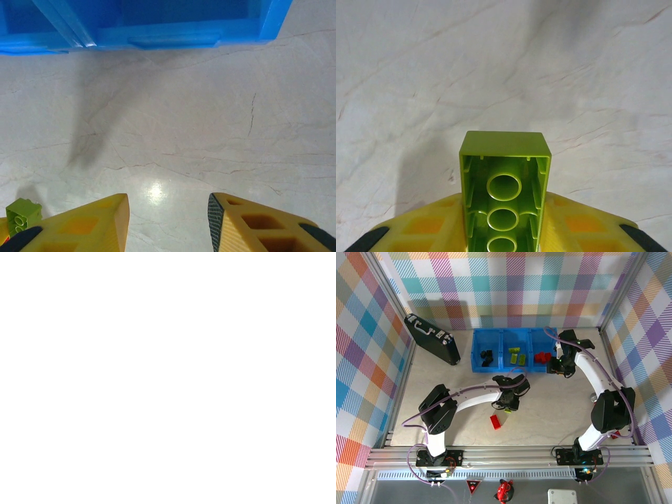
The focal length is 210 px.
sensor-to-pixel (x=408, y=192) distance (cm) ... 14.2
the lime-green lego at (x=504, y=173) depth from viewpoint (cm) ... 7.4
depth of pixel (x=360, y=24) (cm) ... 11.3
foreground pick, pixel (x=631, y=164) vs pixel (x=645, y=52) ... pixel (x=645, y=52)
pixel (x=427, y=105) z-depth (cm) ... 12.7
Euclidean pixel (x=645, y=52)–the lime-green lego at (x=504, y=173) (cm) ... 11.8
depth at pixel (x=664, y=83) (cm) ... 12.9
